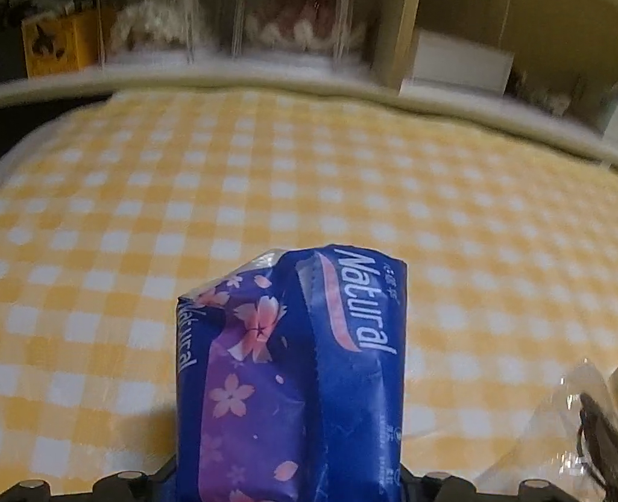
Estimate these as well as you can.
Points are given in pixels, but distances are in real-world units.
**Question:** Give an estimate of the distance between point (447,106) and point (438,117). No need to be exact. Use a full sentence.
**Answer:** The straight-line distance between point (447,106) and point (438,117) is 2 centimetres.

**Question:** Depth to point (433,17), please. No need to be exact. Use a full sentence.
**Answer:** Judging by eye, point (433,17) is 64 centimetres from the camera.

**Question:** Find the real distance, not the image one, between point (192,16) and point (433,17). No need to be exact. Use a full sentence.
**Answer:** The distance of point (192,16) from point (433,17) is about 36 centimetres.

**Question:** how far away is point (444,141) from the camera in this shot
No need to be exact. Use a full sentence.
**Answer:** The camera is separated from point (444,141) by 49 centimetres.

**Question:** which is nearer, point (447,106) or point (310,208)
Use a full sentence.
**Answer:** In the comparison between point (447,106) and point (310,208), the closer to the camera is point (310,208).

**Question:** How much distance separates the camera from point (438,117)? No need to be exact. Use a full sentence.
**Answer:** In camera coordinates, point (438,117) has a depth of 54 centimetres.

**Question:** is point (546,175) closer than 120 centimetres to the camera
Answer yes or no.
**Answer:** yes

